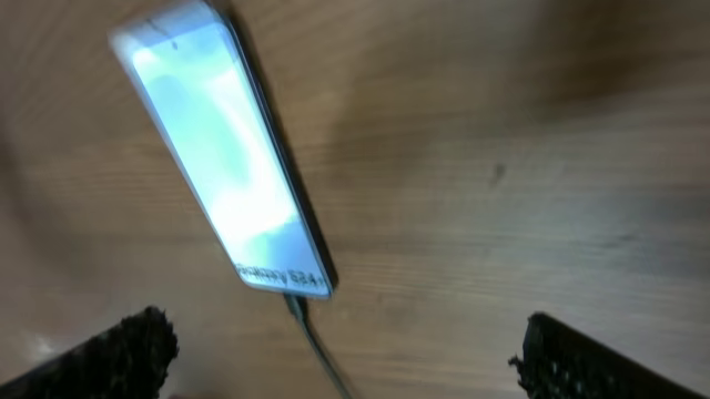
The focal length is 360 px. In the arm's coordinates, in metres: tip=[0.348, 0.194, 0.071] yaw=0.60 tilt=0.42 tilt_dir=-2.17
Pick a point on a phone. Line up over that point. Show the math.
Phone: pixel (183, 53)
Where the gripper would land: (425, 182)
Error right in the picture ≈ -0.113 m
Error up in the picture ≈ 0.047 m
Picture right, in the arm's axes = (cos(yaw), sin(yaw)) = (cos(0.60), sin(0.60)) = (0.825, 0.565)
Picture up, in the arm's axes = (-sin(yaw), cos(yaw)) = (-0.565, 0.825)
Move = error right * picture right + error up * picture up = -0.113 * (0.825, 0.565) + 0.047 * (-0.565, 0.825) = (-0.120, -0.025) m
New position = tip + move = (0.348, 0.194) + (-0.120, -0.025) = (0.228, 0.169) m
Length of the move = sqrt((-0.120)^2 + (-0.025)^2) = 0.123 m
Lined up before moving (within 0.02 m)? 0.123 >= 0.02, so no
